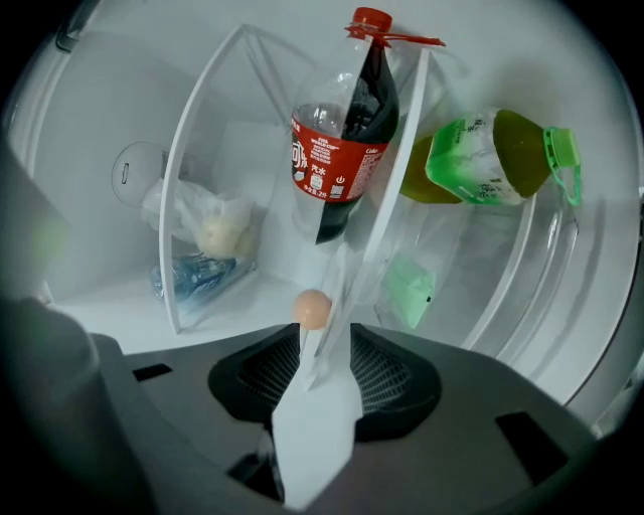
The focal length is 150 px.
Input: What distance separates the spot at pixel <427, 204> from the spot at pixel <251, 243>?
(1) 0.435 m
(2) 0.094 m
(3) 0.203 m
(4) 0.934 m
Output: 1
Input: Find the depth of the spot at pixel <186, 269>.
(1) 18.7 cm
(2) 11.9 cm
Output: 1
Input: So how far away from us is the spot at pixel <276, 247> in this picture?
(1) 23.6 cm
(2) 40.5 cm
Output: 2
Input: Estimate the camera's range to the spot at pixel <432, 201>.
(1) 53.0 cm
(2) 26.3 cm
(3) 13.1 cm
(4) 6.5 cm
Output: 2
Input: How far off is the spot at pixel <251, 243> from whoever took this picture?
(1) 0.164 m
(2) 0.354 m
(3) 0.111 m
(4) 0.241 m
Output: 2
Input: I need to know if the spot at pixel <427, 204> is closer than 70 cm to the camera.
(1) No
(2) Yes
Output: 2
